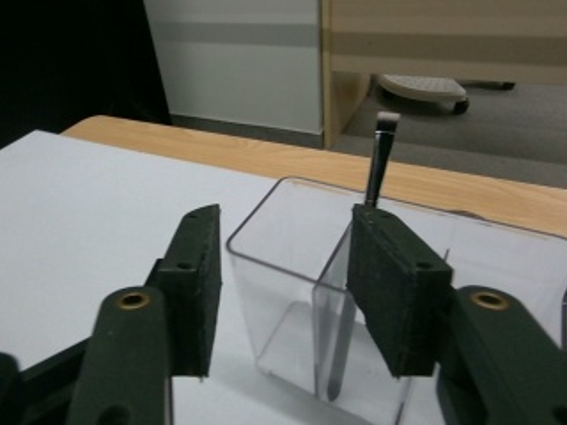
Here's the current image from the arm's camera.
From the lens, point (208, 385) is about 0.22 meters away.
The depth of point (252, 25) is 1.36 meters.
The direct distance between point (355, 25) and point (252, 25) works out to 0.36 meters.
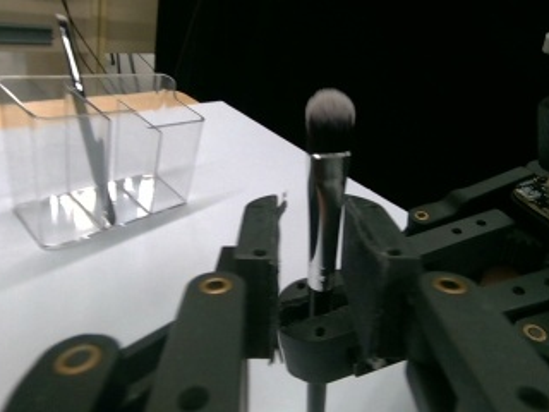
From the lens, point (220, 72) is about 1.30 meters away.
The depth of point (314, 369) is 0.11 meters.
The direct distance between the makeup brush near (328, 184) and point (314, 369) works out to 0.06 meters.
